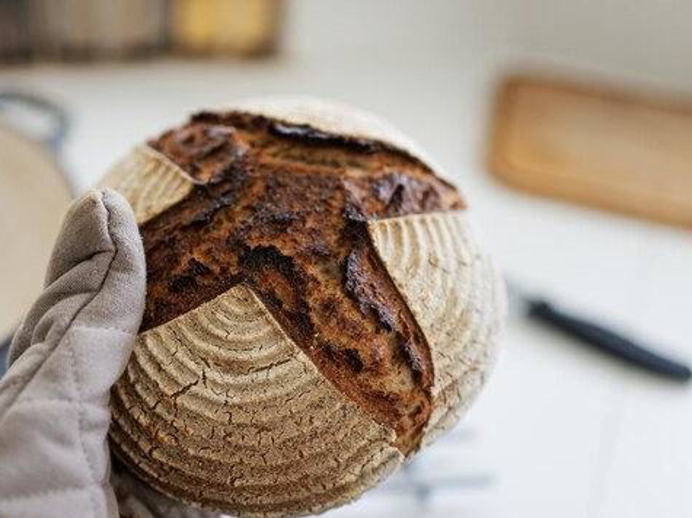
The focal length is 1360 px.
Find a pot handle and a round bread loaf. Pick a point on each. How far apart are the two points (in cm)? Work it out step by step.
Pot handle: pixel (29, 106), depth ≈ 102.1 cm
Round bread loaf: pixel (297, 307), depth ≈ 62.9 cm
Offset across the image ≈ 24.3 cm
Depth offset = 102.1 - 62.9 = 39.2 cm
Total distance = √(offset across the image² + depth offset²) = √(24.3² + 39.2²) = 46.1 cm
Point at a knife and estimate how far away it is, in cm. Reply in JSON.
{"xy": [602, 338], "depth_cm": 87.4}
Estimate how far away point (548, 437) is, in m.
0.84
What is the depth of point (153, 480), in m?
0.64
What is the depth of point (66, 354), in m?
0.59
